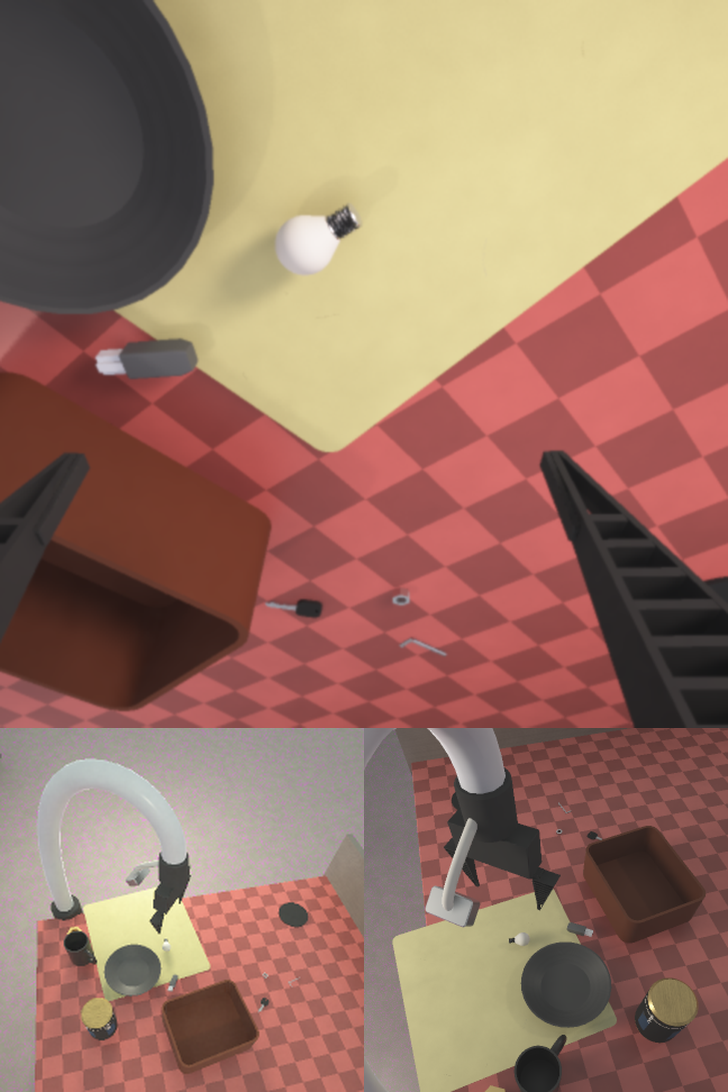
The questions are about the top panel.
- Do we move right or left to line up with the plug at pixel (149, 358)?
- Left
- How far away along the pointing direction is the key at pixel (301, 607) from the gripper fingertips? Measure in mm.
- 142mm
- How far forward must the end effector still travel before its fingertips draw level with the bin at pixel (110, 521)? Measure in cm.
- 9.3cm
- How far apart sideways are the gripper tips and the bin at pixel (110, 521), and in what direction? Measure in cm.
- Left by 12.4cm
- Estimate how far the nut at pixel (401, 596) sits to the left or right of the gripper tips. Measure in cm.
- Right by 4.2cm
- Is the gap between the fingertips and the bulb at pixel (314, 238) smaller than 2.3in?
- Nope
